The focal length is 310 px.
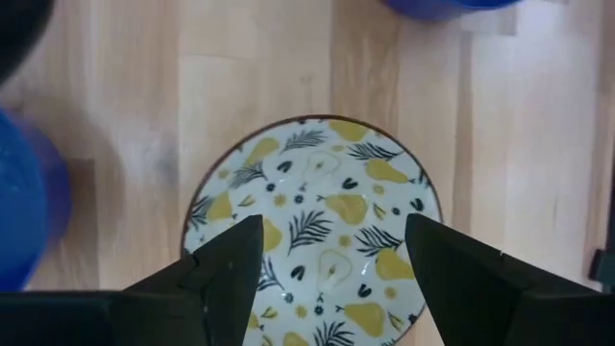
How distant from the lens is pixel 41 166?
13.6 cm

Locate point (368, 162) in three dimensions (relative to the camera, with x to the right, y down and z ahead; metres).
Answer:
(0.030, -0.007, 0.160)

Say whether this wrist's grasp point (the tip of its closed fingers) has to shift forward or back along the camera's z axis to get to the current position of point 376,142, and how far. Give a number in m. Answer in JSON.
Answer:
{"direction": "forward", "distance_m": 0.039}

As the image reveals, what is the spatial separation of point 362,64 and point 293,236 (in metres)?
0.12

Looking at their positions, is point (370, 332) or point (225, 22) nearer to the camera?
point (370, 332)

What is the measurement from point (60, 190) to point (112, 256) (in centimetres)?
4.5

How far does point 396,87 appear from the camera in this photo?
0.20 metres

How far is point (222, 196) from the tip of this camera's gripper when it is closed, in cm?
6.5

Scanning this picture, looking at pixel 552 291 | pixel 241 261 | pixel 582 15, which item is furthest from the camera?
pixel 582 15

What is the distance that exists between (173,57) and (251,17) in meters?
0.05

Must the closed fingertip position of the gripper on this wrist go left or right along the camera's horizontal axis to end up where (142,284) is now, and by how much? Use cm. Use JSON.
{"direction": "left", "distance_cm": 4.3}

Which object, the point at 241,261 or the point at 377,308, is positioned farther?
the point at 377,308

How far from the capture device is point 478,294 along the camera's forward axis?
0.226ft

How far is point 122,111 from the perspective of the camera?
170 mm

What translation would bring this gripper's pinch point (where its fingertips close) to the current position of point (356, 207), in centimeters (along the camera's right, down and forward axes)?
(1.6, -0.2, 6.9)

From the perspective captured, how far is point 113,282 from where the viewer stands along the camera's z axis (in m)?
0.17

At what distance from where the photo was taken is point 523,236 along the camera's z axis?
0.23m

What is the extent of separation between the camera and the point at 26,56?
0.16 meters

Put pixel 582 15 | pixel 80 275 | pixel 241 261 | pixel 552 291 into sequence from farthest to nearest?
pixel 582 15 → pixel 80 275 → pixel 241 261 → pixel 552 291

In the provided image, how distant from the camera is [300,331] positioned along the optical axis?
6.31 inches

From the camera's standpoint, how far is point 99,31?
0.17m

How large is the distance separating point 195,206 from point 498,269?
11.8cm

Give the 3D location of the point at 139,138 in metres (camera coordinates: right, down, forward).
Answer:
(-0.095, -0.021, 0.173)

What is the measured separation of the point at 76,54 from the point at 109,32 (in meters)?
0.02

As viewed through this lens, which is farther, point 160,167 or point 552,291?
point 160,167

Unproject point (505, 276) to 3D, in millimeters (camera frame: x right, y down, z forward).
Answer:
(40, 20, 63)

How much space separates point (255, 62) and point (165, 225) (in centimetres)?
10.8
